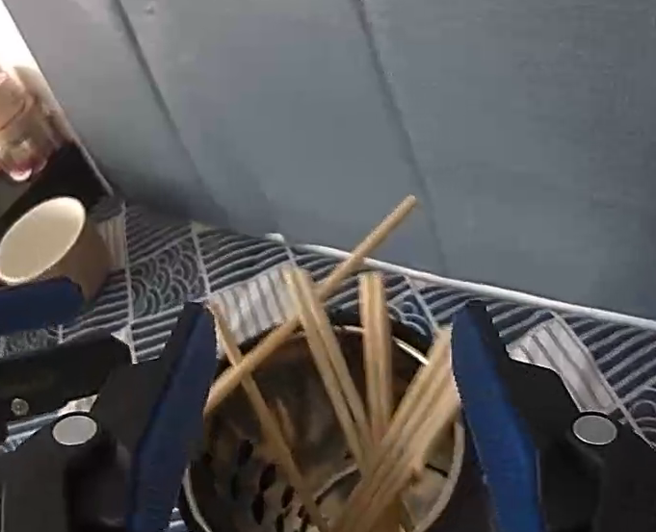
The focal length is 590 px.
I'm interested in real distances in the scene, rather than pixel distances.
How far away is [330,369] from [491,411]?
12.7 cm

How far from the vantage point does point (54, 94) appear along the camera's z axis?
511 millimetres

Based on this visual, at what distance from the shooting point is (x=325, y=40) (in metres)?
0.288

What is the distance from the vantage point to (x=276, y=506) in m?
0.268

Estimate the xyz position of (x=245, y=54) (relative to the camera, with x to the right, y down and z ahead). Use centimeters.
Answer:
(-4.9, -12.3, 32.8)

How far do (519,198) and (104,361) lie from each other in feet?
0.759

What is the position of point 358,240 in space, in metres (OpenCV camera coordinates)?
(0.022, -0.018, 0.426)

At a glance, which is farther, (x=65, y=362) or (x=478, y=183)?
(x=478, y=183)

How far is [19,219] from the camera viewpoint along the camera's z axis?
1.639 feet

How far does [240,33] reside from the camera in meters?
0.315

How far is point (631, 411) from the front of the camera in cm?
31.2

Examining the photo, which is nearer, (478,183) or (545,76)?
(545,76)

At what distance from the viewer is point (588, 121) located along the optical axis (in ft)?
0.804

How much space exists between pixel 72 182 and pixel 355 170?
0.354 meters

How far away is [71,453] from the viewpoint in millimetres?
77

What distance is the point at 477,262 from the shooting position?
0.377m

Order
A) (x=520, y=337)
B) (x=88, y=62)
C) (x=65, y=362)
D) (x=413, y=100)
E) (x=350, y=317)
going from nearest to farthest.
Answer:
(x=65, y=362) < (x=350, y=317) < (x=413, y=100) < (x=520, y=337) < (x=88, y=62)

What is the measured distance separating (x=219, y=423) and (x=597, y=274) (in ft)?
0.760

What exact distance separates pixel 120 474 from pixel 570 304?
1.120 ft

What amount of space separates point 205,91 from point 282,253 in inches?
6.03

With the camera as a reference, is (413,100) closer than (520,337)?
Yes

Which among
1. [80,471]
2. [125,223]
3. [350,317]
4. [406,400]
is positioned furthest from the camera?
[125,223]

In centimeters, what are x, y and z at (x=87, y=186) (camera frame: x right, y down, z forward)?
(-25.5, -7.8, 58.7)
